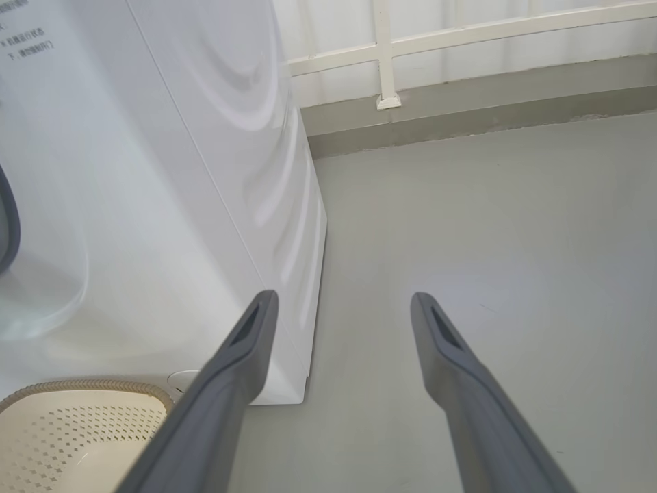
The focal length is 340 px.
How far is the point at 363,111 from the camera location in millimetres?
889

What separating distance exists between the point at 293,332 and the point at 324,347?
107 mm

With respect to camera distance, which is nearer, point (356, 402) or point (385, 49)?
point (356, 402)

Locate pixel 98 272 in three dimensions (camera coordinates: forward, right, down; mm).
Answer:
(267, -187, 21)

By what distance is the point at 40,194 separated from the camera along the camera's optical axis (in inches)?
9.45

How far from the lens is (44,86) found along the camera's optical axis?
17.0 centimetres

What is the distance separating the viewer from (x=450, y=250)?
58.7 centimetres

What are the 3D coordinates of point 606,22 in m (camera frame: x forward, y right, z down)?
(0.735, 0.658, -0.531)

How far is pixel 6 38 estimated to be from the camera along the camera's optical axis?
155 millimetres

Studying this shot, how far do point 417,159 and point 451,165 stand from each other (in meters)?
0.089

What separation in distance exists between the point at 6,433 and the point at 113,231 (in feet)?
1.219

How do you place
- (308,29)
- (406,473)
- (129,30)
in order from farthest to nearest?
1. (308,29)
2. (406,473)
3. (129,30)

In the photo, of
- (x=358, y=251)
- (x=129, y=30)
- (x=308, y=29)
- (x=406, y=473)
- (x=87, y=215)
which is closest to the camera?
(x=129, y=30)

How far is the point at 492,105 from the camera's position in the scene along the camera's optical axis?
31.42 inches

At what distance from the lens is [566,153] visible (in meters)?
0.715

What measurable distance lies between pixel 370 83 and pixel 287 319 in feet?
2.454

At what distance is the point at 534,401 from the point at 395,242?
33.3cm

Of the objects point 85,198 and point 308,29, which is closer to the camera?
point 85,198

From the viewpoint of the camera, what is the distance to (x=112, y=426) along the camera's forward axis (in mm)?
433

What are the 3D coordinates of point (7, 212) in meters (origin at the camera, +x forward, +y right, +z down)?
(0.257, -0.255, -0.027)

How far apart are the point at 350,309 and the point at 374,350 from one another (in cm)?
8.3

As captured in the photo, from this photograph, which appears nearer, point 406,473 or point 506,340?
point 406,473

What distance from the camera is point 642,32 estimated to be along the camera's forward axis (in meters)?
0.808
